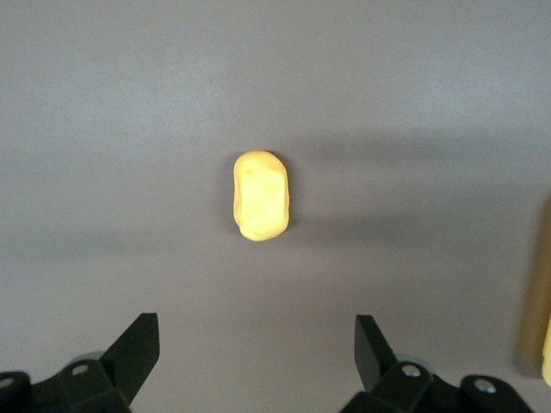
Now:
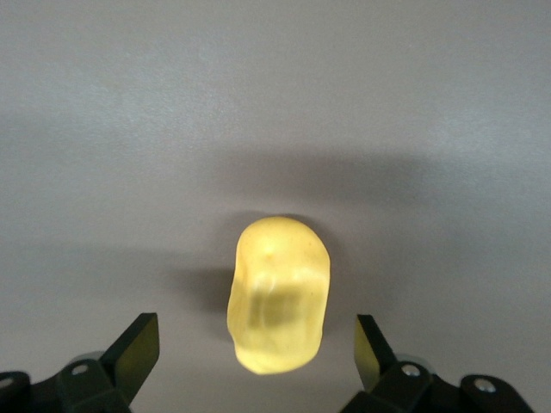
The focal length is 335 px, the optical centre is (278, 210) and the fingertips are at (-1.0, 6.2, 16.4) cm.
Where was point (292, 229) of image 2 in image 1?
[261, 154]
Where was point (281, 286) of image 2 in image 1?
[258, 185]
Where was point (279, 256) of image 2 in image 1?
[255, 169]
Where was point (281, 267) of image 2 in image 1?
[257, 175]
